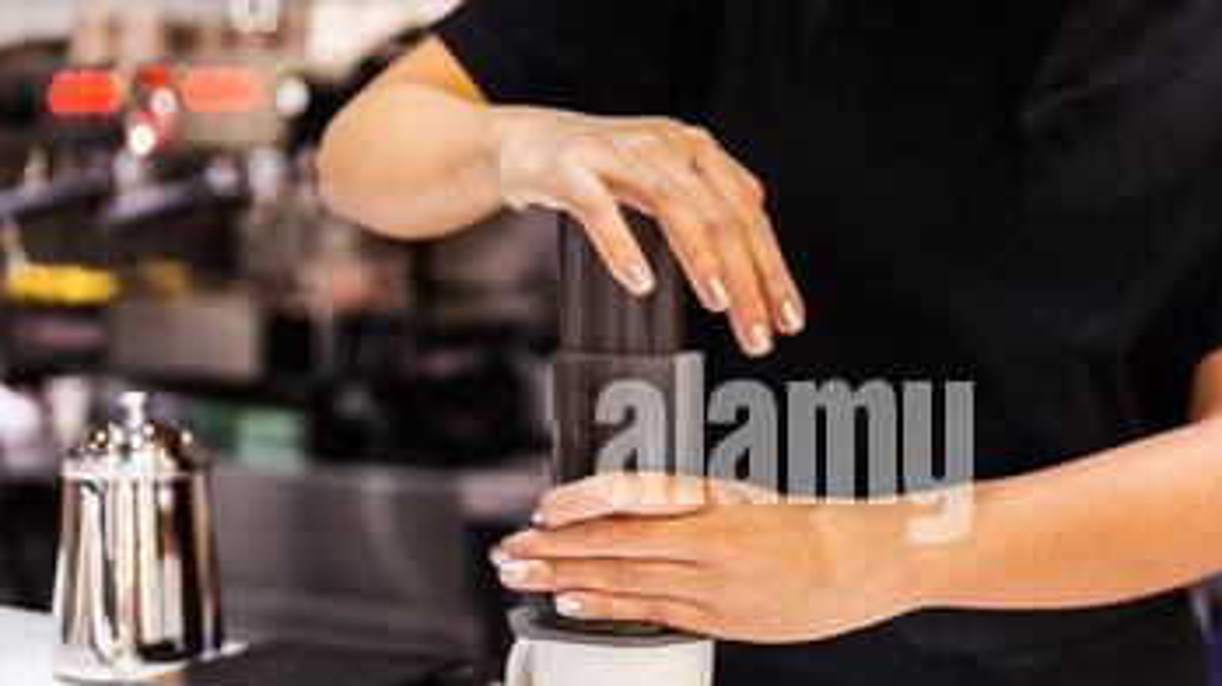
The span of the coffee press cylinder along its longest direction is 18 cm.
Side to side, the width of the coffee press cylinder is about 6 cm.
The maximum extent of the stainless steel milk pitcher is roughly 15 cm.
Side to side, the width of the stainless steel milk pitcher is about 8 cm.
